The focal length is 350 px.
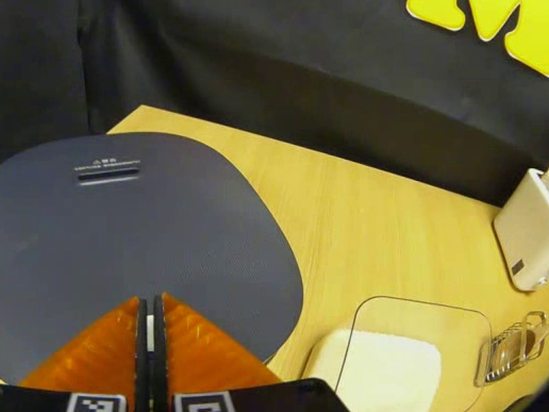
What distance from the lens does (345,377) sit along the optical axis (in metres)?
0.302

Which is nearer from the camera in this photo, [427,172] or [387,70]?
[387,70]

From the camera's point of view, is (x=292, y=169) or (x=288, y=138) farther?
(x=288, y=138)

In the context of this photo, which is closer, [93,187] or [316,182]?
[93,187]

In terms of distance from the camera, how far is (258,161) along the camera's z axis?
0.586 m

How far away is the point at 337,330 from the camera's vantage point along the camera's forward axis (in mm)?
344

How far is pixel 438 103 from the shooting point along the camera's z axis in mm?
523

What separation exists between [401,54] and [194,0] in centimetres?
38.7

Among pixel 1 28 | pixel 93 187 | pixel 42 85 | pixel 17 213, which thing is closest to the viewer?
pixel 17 213

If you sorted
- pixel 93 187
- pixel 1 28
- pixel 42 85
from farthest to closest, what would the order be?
1. pixel 42 85
2. pixel 1 28
3. pixel 93 187

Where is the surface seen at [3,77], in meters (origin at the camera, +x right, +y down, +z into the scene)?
(-0.576, -0.318, 0.509)

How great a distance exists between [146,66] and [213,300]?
649 millimetres

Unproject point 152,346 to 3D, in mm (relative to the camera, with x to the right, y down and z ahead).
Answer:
(-38, 59, 107)

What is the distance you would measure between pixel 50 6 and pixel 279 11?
0.486 metres

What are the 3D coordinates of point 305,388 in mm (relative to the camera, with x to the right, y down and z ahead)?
(14, 57, 82)

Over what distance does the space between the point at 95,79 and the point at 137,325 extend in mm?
742

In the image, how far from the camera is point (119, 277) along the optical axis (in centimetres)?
15.7

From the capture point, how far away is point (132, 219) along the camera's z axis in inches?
7.19

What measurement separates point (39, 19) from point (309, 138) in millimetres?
644

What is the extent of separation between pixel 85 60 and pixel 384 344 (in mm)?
818

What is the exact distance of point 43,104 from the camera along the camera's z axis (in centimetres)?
61.6

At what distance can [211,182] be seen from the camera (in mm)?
221

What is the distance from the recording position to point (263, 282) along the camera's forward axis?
17.8cm
